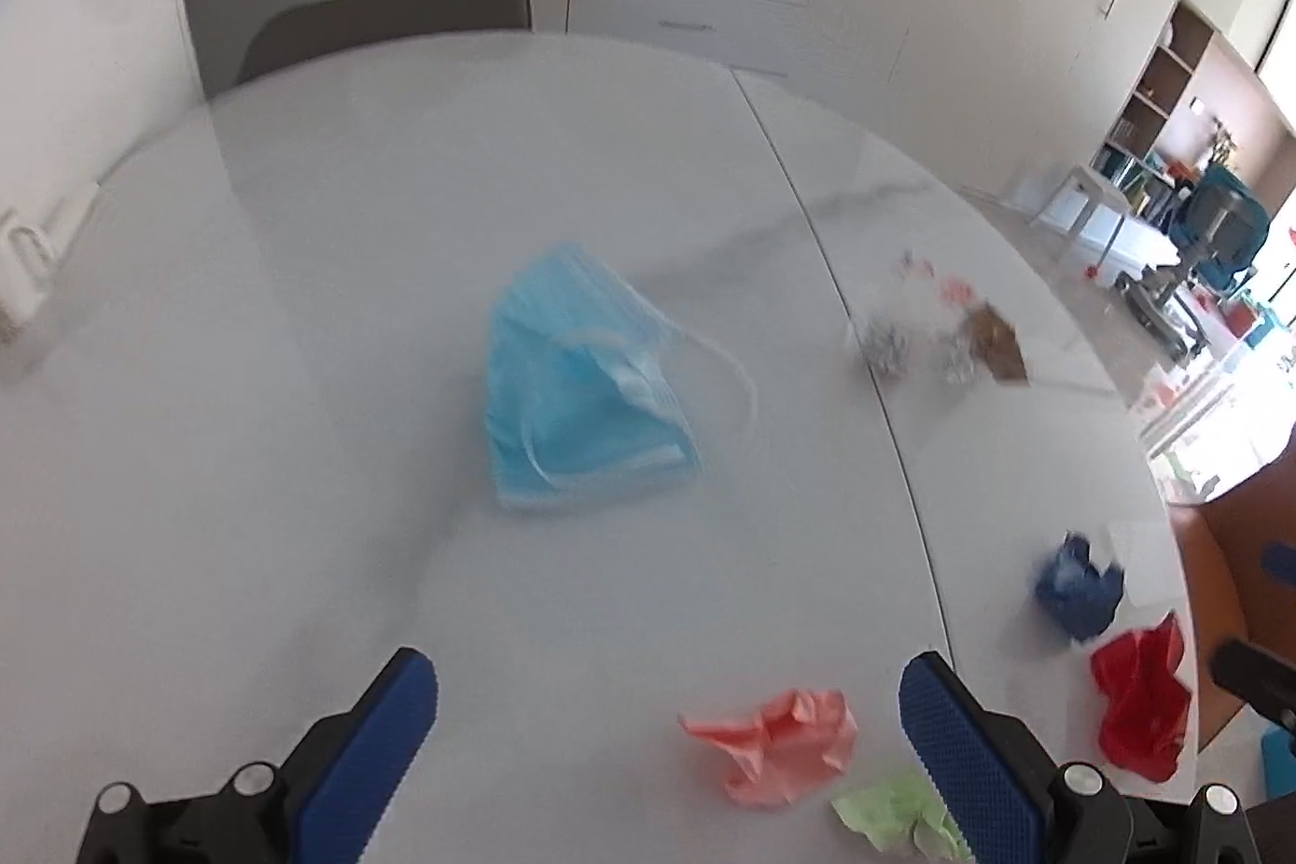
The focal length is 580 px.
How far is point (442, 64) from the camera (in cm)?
46.5
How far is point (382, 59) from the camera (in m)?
0.481
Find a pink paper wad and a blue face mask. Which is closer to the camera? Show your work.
Pink paper wad: pixel (776, 743), depth ≈ 18.0 cm
Blue face mask: pixel (576, 393), depth ≈ 20.8 cm
Compare the depths: 18.0 < 20.8
Closer: pink paper wad
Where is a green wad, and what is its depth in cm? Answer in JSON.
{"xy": [902, 817], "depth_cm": 18.1}
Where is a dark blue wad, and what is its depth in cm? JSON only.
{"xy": [1080, 589], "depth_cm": 20.9}
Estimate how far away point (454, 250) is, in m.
0.299
